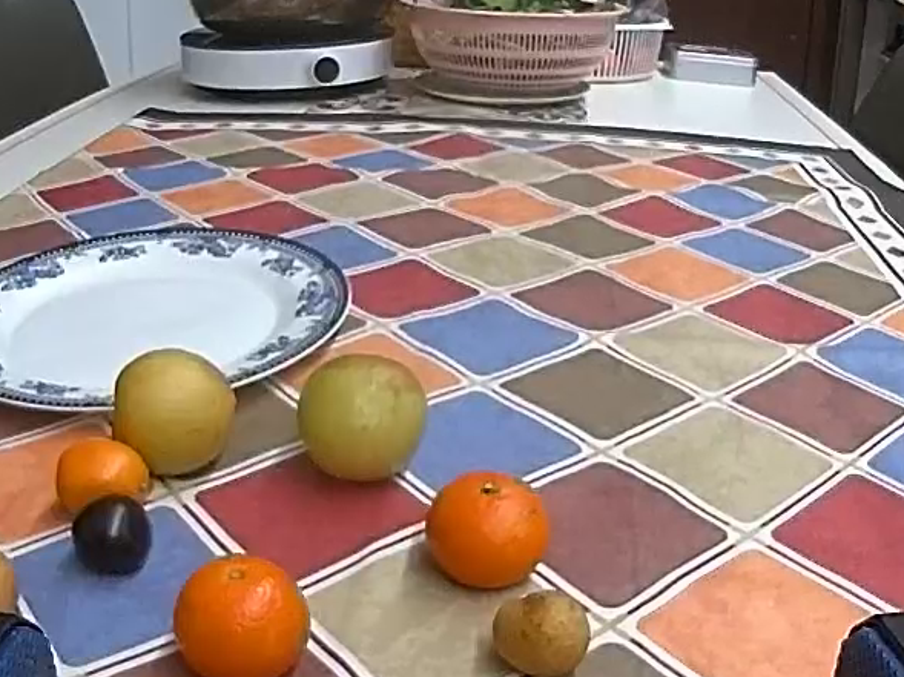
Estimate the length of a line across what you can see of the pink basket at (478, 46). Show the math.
Actual span ≈ 20.7 cm
Edges: (414, 40), (610, 51)
Span in pixels = sqrt((610 - 414)^2 + (51 - 40)^2) = 196 px
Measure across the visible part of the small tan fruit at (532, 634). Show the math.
Actual span ≈ 2.8 cm
Edges: (493, 634), (588, 634)
Span in pixels = 588 - 493 = 95 px
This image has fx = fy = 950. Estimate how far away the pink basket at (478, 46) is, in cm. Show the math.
Distance = focal length * actual span / span in pixels = 950 * 20.7 / 196 = 100.3 cm
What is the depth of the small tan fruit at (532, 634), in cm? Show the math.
Distance = focal length * actual span / span in pixels = 950 * 2.8 / 95 = 28.0 cm
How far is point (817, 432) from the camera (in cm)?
40.1
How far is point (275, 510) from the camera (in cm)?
34.3
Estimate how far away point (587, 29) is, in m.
0.922
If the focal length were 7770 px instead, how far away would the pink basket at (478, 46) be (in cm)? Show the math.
Distance = focal length * actual span / span in pixels = 7770 * 20.7 / 196 = 820.6 cm
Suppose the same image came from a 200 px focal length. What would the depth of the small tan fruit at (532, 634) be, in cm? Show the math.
Distance = focal length * actual span / span in pixels = 200 * 2.8 / 95 = 5.9 cm
